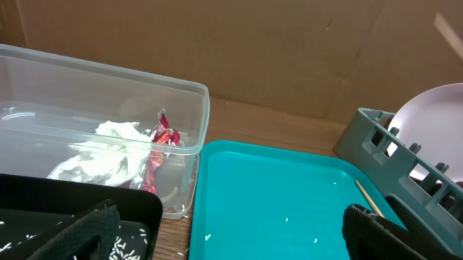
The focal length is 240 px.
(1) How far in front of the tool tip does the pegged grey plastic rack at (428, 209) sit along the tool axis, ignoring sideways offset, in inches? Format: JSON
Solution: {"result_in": 6.7}
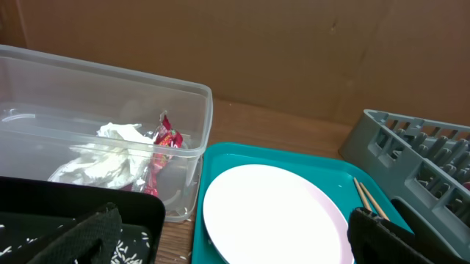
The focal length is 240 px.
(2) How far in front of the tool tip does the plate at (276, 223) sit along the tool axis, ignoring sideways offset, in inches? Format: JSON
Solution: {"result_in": 5.9}
